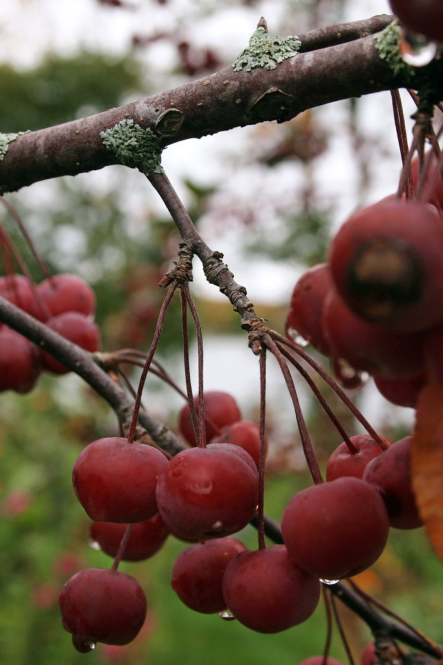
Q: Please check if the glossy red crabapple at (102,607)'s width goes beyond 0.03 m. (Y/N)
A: N
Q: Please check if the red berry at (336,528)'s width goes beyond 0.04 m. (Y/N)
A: N
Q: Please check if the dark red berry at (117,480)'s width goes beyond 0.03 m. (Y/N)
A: N
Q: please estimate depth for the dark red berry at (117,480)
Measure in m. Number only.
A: 0.173
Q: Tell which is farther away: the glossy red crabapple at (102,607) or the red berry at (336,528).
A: glossy red crabapple
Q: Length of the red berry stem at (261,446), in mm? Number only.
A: 38
